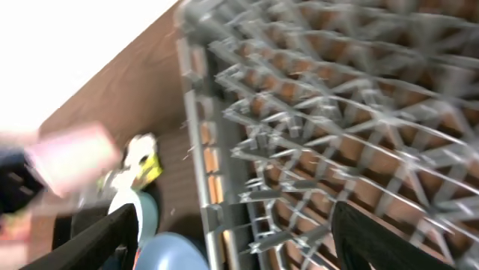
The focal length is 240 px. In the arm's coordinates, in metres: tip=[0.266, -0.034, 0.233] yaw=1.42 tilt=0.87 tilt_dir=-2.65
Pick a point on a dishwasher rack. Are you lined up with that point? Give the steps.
Dishwasher rack: at (331, 85)
Where the gripper would land if lowered straight down: (353, 202)
Offset right in the picture ≈ -0.011 m
Offset up in the picture ≈ 0.144 m
Picture right, in the arm's axes = (cos(yaw), sin(yaw)) = (cos(1.42), sin(1.42)) = (0.150, 0.989)
Picture up, in the arm's axes = (-sin(yaw), cos(yaw)) = (-0.989, 0.150)
Move = offset right · picture right + offset up · picture up = -0.011 · (0.150, 0.989) + 0.144 · (-0.989, 0.150) = (-0.144, 0.011) m
New position = tip + move = (0.266, -0.034) + (-0.144, 0.011) = (0.122, -0.023) m
Distance to move = √((-0.144)² + 0.011²) = 0.144 m
Lined up (within 0.02 m)? 0.144 ≥ 0.02, so no
